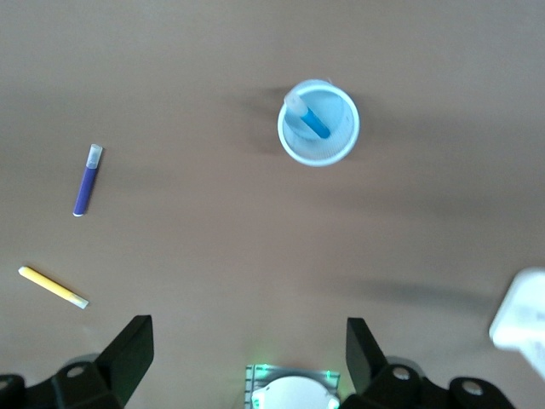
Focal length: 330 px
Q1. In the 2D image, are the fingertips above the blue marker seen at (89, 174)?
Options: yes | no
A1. no

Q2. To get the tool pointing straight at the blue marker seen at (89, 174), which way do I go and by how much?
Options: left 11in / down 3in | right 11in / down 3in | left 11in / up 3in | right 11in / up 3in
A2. left 11in / up 3in

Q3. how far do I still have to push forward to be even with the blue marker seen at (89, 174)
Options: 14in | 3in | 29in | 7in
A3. 14in

